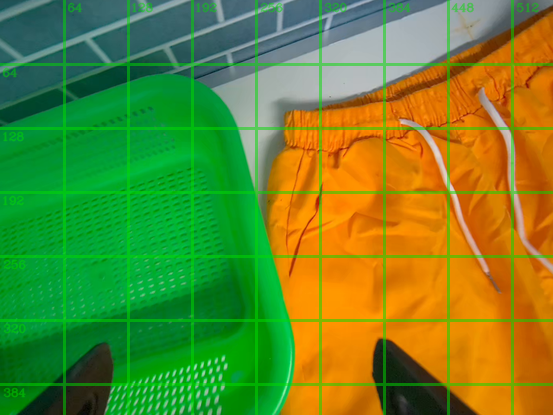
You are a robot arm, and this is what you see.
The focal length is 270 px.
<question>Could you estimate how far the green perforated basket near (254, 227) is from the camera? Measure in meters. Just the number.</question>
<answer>0.201</answer>
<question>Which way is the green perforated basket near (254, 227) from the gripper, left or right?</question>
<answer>right</answer>
